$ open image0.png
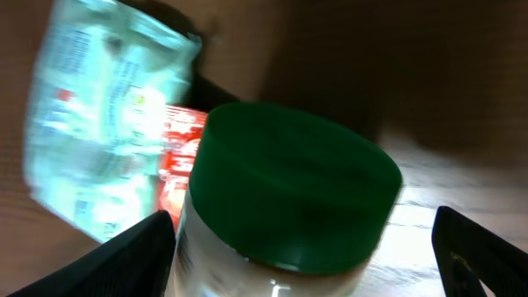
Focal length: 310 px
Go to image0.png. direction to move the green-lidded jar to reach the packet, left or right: left
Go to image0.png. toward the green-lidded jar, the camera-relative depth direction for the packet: closer
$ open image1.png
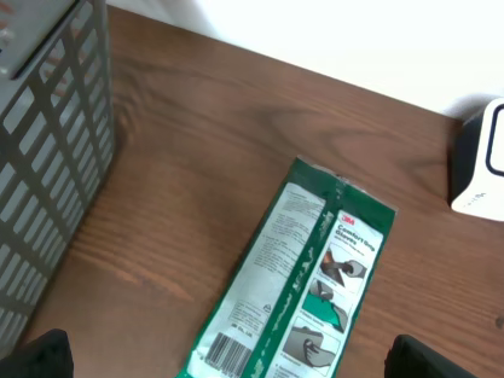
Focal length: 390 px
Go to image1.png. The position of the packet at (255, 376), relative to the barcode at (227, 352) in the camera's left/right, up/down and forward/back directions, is 2.6 centimetres right, 2.1 centimetres down and 0.5 centimetres back.
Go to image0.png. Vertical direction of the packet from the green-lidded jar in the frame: up
